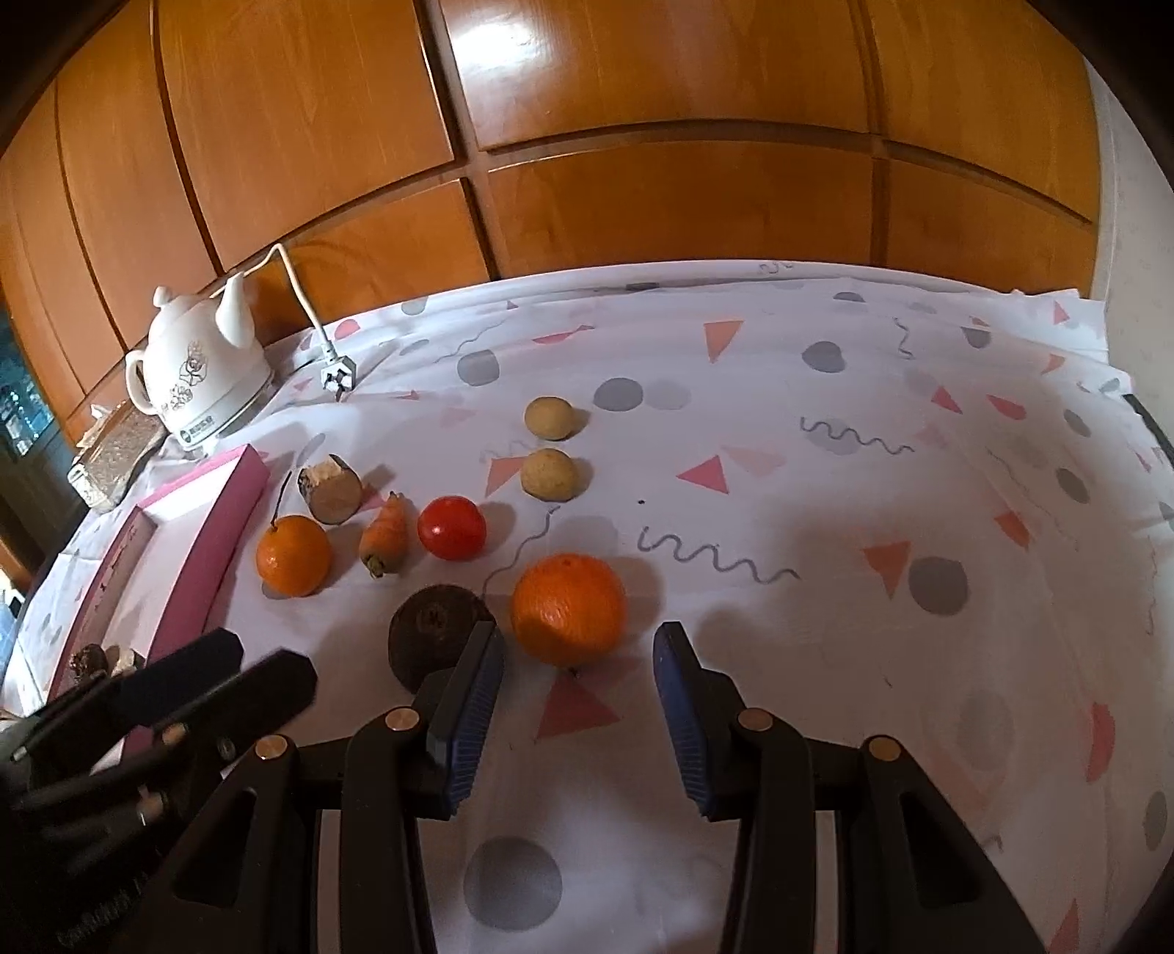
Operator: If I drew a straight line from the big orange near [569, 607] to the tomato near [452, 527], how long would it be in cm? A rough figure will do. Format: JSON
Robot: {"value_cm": 8}
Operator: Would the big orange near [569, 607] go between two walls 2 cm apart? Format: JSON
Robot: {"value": false}
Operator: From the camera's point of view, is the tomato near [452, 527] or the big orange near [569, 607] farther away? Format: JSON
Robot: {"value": "tomato"}
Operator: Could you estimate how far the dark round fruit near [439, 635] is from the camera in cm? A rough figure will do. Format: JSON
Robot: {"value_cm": 15}
